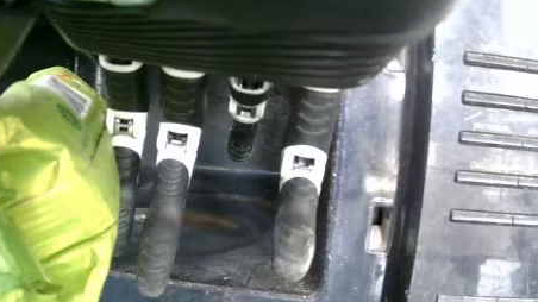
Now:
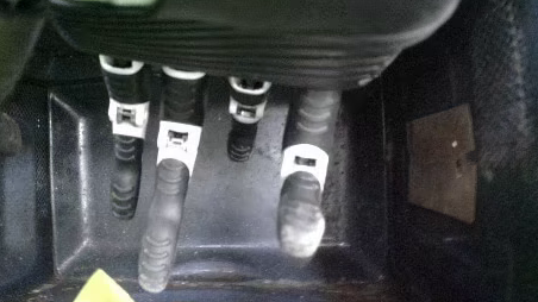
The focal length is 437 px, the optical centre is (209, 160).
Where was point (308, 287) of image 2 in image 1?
[253, 201]
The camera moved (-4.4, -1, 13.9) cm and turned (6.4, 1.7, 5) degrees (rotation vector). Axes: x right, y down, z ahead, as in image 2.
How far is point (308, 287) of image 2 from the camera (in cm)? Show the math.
Same point in image 1: (253, 201)
Lens distortion: too large to triangulate
Depth by eye ≈ 36.5 cm
